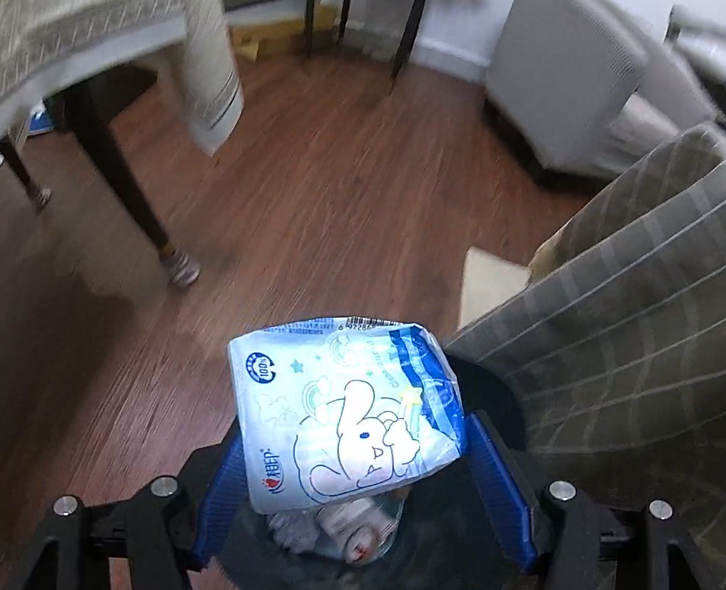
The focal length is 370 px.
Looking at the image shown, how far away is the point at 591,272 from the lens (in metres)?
0.23

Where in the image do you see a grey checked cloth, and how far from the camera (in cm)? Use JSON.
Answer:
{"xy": [667, 402], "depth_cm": 15.5}

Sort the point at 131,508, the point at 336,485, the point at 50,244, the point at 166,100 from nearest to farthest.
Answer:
the point at 131,508 → the point at 336,485 → the point at 50,244 → the point at 166,100

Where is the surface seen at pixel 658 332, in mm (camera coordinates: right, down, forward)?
(196, 21, 188)

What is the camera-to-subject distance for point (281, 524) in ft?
1.32

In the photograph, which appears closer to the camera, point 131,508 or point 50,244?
point 131,508

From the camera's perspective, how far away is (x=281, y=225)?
2.360 ft

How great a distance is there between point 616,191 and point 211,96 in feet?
1.39

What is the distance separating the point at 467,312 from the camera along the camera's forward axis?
67.7cm

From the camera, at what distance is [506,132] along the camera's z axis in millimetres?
1147

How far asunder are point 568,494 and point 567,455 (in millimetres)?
198

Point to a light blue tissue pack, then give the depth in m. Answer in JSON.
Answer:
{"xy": [347, 411], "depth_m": 0.113}

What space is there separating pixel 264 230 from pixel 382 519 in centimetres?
55.4

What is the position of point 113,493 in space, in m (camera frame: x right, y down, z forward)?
(-0.367, 0.282, 0.391)

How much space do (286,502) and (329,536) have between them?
419mm

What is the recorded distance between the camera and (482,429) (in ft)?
0.34

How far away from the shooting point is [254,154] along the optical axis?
83.7 cm

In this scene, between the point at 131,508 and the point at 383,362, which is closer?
the point at 131,508

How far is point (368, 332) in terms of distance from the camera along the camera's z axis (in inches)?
5.21
